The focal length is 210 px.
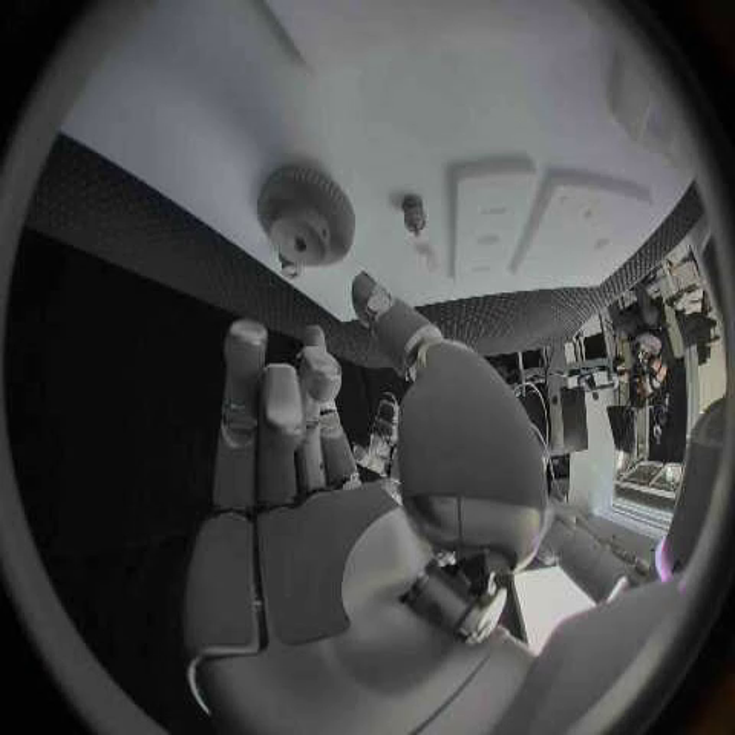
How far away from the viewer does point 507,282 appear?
191 millimetres

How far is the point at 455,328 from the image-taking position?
0.355m

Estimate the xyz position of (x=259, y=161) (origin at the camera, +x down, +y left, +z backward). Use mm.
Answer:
(-89, 55, -83)

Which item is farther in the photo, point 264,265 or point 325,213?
point 264,265

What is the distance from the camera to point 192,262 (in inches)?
5.86

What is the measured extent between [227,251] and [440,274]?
0.666ft

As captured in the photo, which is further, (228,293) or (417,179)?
(228,293)

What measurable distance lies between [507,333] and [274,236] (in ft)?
1.487

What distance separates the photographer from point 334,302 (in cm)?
25.3

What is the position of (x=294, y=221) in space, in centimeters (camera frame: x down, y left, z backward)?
(-6.4, 3.6, -9.9)

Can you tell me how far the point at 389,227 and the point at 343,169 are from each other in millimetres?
53

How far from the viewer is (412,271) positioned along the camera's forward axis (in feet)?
0.627

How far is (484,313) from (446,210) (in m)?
0.219

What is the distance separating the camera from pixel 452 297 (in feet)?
0.787

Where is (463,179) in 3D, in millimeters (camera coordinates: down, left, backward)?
(-83, -56, -89)

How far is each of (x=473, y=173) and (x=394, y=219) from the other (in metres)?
0.060

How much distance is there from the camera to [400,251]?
164 millimetres

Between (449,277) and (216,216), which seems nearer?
(216,216)

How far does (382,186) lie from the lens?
10.5cm

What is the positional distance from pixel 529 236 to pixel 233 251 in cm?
24.8

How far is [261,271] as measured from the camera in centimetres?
18.4
